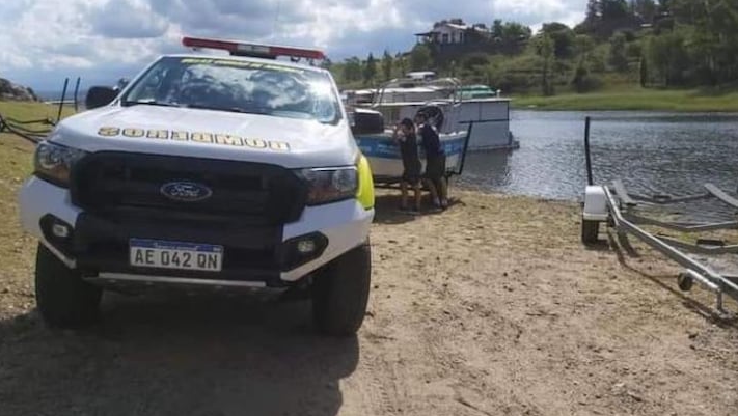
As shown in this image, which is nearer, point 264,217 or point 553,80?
point 264,217

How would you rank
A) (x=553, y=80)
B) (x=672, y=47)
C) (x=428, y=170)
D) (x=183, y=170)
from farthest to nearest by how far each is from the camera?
1. (x=553, y=80)
2. (x=428, y=170)
3. (x=183, y=170)
4. (x=672, y=47)

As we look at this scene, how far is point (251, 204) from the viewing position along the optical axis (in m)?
4.21

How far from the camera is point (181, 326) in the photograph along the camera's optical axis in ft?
17.1

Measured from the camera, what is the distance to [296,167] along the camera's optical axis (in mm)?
4238

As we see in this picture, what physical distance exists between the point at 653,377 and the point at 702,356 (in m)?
0.65

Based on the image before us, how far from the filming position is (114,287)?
4398 mm

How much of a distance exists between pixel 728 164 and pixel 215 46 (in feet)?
56.8

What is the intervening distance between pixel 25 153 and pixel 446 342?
51.9 ft

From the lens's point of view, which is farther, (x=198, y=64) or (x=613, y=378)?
(x=198, y=64)

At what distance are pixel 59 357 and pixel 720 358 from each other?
4052mm

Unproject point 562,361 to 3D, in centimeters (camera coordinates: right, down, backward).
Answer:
(121, 96, -503)

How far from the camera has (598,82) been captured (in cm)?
4929

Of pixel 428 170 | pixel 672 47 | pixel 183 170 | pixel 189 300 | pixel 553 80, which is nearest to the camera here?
pixel 672 47

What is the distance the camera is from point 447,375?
471 centimetres

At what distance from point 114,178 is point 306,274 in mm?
1118

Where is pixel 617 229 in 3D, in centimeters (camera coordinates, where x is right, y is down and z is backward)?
(300, 26, -968)

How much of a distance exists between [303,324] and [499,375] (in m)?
1.44

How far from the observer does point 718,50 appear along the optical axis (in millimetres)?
2533

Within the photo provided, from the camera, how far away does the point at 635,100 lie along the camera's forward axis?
12140mm

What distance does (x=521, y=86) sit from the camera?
71285mm

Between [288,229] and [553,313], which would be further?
[553,313]

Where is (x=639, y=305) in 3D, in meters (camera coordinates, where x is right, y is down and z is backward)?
(2.21, 0.80, -6.54)
